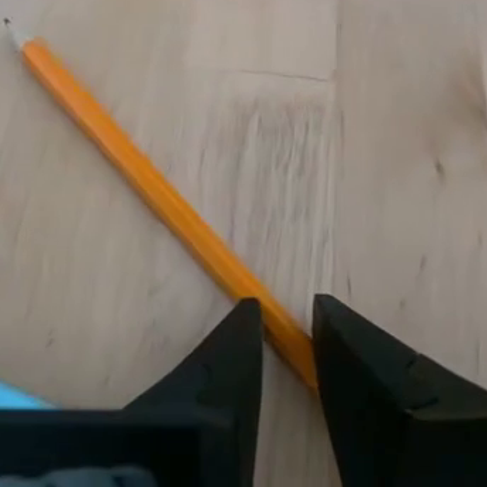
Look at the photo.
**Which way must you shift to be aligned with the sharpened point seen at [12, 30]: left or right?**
left

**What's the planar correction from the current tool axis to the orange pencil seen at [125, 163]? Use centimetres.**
left: 3.9, then up: 3.3

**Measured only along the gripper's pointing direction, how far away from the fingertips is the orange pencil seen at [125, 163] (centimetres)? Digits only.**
1.6

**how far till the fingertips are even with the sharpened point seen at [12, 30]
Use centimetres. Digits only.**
3.9

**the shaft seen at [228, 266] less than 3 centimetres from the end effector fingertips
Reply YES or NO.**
YES

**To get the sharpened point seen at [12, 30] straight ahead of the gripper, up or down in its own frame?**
up

